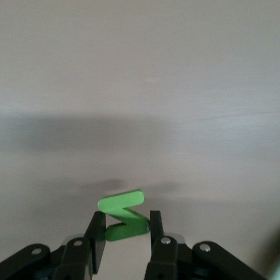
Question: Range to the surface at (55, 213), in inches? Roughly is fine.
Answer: Roughly 8 inches.

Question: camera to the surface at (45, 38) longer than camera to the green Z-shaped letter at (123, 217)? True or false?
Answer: True

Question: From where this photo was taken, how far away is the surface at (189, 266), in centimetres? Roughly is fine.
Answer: 10 centimetres from the camera.

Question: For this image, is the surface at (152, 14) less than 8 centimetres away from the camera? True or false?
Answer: False

